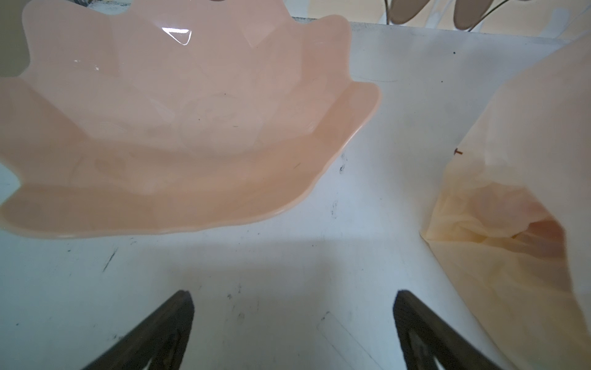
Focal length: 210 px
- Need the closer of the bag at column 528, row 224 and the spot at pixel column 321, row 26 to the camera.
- the bag at column 528, row 224
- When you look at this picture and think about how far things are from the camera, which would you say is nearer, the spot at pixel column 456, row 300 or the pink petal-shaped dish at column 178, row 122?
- the spot at pixel column 456, row 300
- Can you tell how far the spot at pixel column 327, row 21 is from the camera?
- 0.185 meters
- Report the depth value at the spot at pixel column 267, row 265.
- 0.142 meters
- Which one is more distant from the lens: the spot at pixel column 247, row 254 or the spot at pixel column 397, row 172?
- the spot at pixel column 397, row 172
